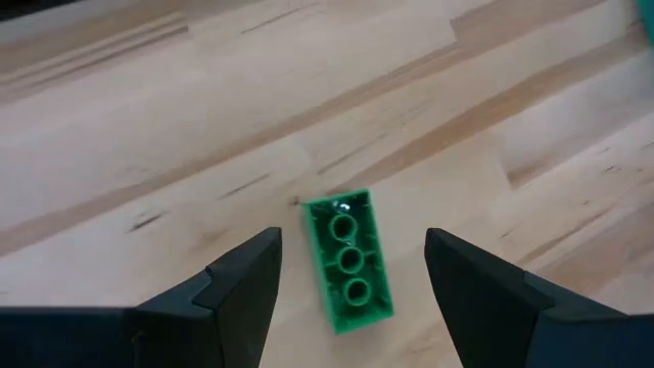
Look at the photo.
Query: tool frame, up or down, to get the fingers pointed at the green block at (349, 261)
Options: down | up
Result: down
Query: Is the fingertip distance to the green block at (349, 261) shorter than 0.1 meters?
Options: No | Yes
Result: Yes
